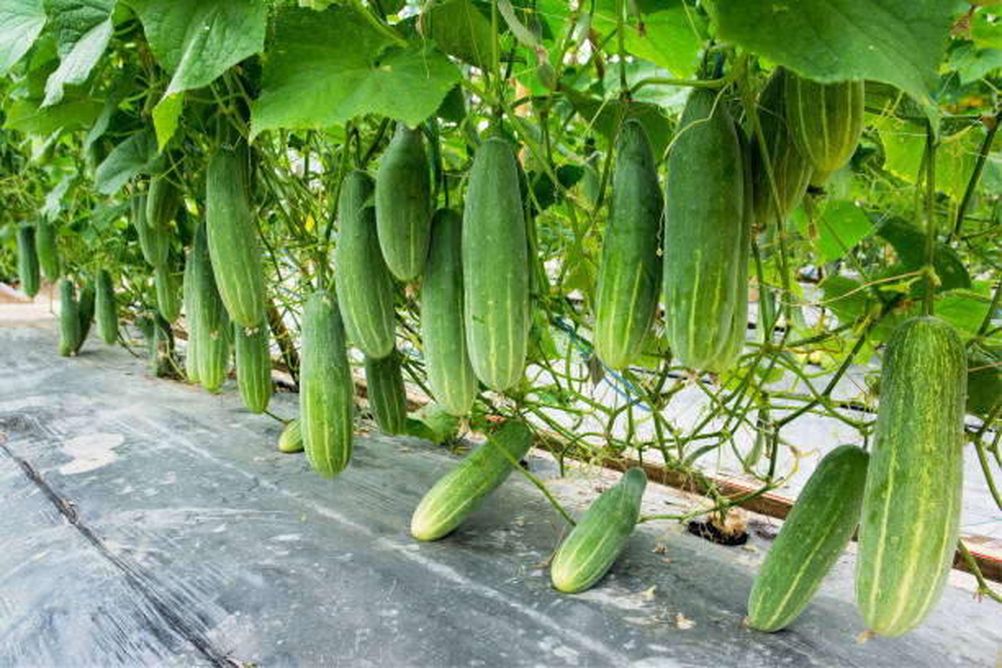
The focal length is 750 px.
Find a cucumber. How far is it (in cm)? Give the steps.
Position in the image: (912, 477)
Endpoints: (893, 634), (932, 320)
Span in pixels = √((932 − 893)² + (634 − 320)²) = 316 px
Actual span ≈ 19.5 cm
Depth = focal length × actual span / span in pixels = 750 × 19.5 / 316 = 46.3 cm
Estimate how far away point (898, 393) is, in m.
0.476
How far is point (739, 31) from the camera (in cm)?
41.3
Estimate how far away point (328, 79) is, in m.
0.595
